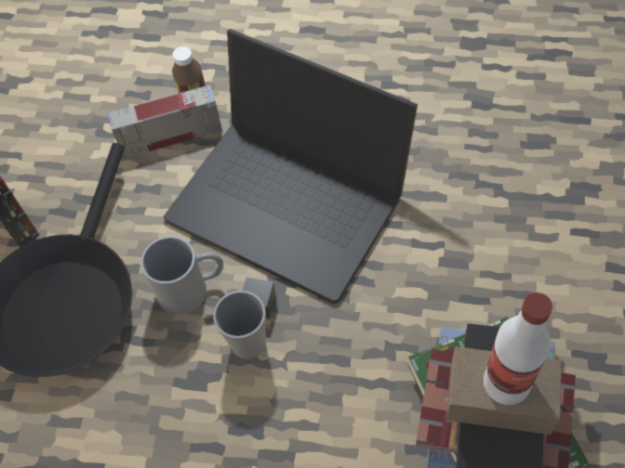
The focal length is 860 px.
Report the depth value at the spot at 35,451. A rough figure will do.
about 1.3 m
depth of the spot at 320,307
A rough figure will do.
about 1.3 m
What's the depth to the laptop at 299,169? A rough figure will do.
about 1.5 m
Is the spot at 487,370 nearer the camera than the spot at 46,168, or is it the reverse?
the spot at 487,370
Range to the spot at 40,204? A rough figure will do.
about 1.5 m
ok so the spot at 548,426 and the spot at 323,200, which one is further away from the camera in this shot
the spot at 323,200
If you measured straight from the spot at 40,204 to the laptop at 299,169 with a ruler, what would you get? A rough figure will do.
about 0.4 m
